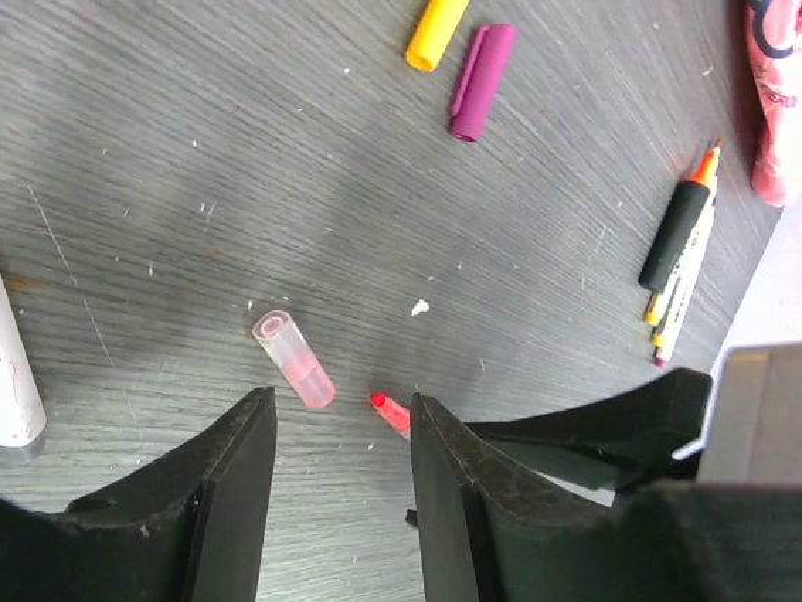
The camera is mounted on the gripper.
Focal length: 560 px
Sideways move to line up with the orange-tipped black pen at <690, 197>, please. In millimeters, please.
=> 226mm right.
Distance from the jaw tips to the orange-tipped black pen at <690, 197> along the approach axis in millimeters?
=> Approximately 224mm.
